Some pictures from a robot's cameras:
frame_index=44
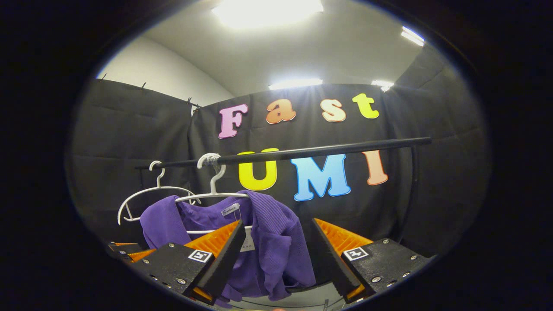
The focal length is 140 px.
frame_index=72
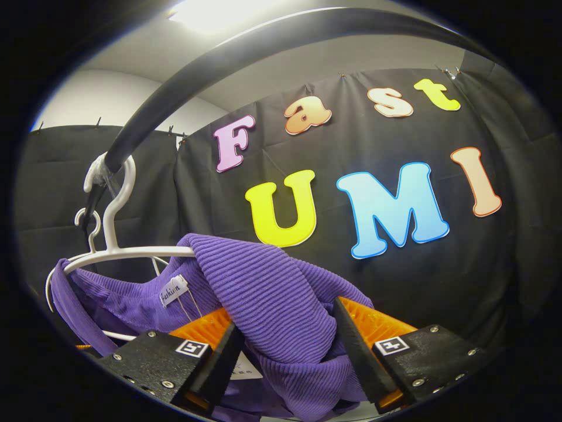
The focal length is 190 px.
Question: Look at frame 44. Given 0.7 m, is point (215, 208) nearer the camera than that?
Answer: Yes.

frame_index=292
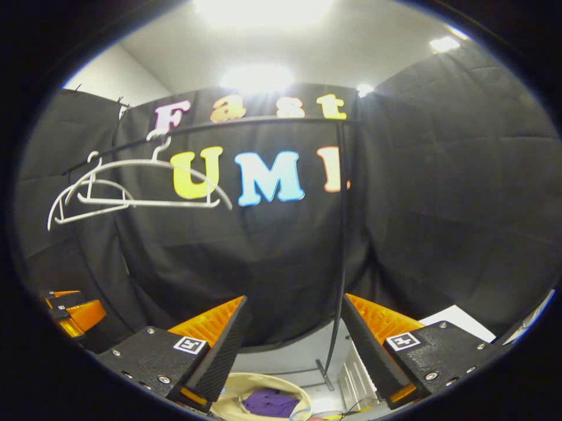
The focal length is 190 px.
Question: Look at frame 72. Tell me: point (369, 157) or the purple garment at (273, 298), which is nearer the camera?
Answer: The purple garment at (273, 298) is the nearer one.

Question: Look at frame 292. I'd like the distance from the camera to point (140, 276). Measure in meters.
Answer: 0.89 m.

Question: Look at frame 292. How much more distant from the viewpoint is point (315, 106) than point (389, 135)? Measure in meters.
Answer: The gap is 0.22 m.

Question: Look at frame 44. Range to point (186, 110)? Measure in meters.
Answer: Around 1.14 m.

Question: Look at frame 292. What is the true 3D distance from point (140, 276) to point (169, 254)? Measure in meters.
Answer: Straight line: 0.32 m.

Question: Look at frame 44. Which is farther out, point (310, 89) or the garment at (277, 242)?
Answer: Looks like point (310, 89).

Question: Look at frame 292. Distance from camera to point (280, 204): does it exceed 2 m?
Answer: No.

